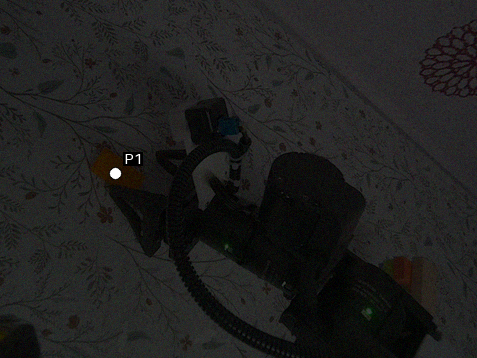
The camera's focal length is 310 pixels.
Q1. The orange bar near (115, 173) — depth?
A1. about 36.1 centimeters

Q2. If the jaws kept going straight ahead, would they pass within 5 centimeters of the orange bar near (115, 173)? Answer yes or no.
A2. no

